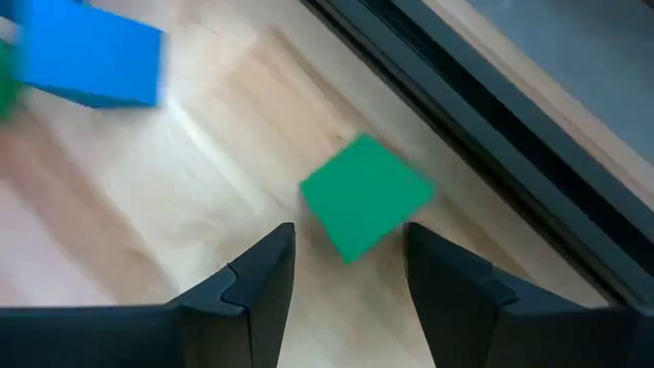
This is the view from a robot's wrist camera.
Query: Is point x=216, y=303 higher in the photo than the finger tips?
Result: no
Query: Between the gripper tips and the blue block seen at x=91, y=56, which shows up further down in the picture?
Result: the gripper tips
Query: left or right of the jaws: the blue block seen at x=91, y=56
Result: left
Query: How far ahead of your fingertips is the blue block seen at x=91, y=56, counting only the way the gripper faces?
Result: 2.4 cm
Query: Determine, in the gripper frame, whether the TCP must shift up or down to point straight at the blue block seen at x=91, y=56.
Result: up
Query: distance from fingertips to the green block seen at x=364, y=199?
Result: 1.6 cm
